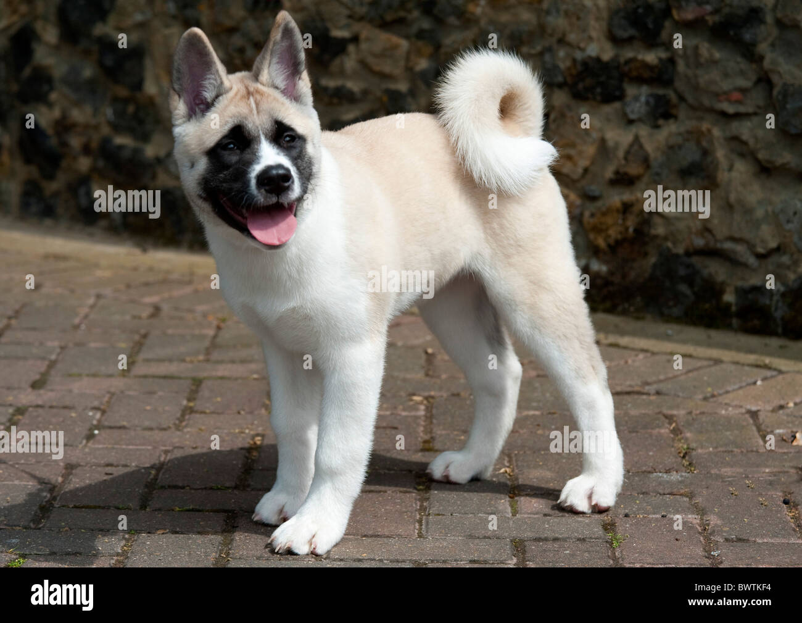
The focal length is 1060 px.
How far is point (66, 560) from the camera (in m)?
3.133
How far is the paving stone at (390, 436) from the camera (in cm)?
418.8
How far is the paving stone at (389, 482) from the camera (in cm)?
379.3
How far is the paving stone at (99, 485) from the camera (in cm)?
370.1
